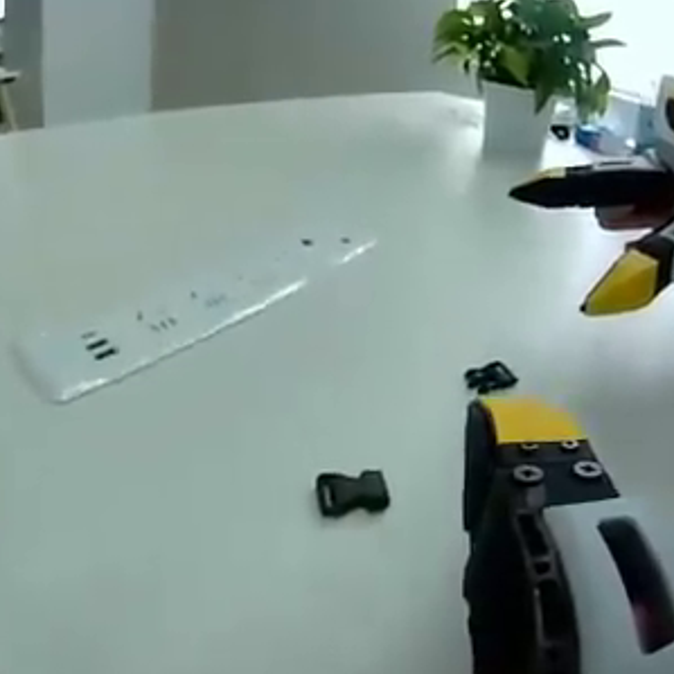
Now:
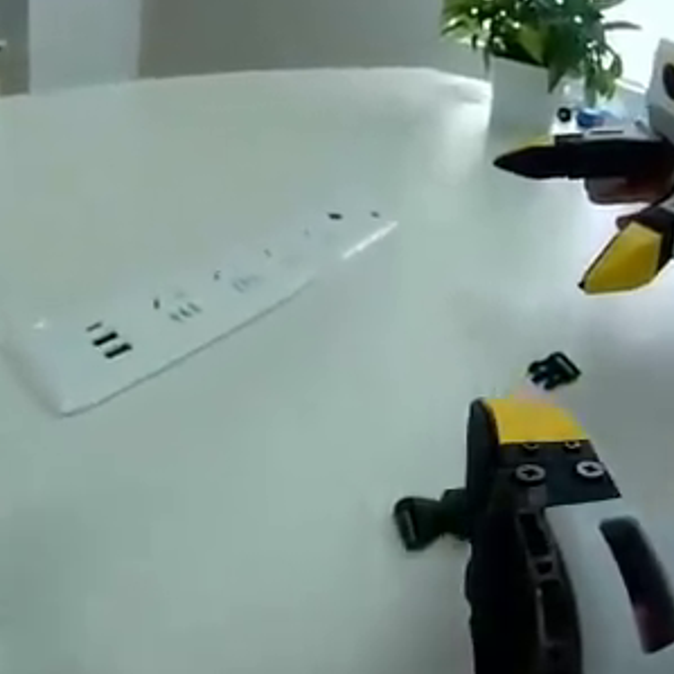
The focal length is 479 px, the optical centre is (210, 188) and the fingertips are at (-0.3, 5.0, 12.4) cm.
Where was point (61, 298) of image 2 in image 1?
[61, 312]
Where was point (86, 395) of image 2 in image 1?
[82, 385]
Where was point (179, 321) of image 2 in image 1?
[159, 330]
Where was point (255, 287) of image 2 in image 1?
[232, 301]
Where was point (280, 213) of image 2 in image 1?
[265, 236]
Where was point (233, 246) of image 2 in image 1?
[222, 265]
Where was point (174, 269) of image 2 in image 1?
[161, 287]
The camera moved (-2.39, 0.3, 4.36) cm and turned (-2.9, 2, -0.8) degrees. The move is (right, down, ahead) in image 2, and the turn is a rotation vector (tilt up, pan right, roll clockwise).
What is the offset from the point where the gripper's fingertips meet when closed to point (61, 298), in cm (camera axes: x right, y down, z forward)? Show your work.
Match in image 1: (61, 312)
Lens distortion: too large to triangulate
Depth by eye ≈ 23.6 cm
Right of the camera ≈ -7.7 cm
Down from the camera ≈ 5.7 cm
From the fingertips = (right, down, depth) - fingertips = (-7.7, 5.7, 23.6) - (-0.3, 5.0, 12.4) = (-7.4, 0.7, 11.2) cm
Between the fingers? no
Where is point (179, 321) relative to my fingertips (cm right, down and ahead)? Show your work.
Match in image 1: (159, 330)
Lens distortion: small
With the camera's turn undone = (159, 330) rotated by (2.9, -2, 0.8) degrees = (141, 304)
Parallax in x = 141 - 179 = -38 px
Pixels from centre = 141 - 210 = -69 px
Depth = (focal length · move right - pixels from centre · move ahead) / parallax = (479 · (-2.39) - (-69) · 4.36) / (-38) = (-1144.81 - (-300.84)) / (-38) = -843.97 / (-38) = 22.2 cm
Right of the camera ≈ -1.5 cm
Down from the camera ≈ 6.3 cm
From the fingertips = (right, down, depth) - fingertips = (-1.5, 6.3, 22.2) - (-0.3, 5.0, 12.4) = (-1.2, 1.3, 9.8) cm
Between the fingers? no
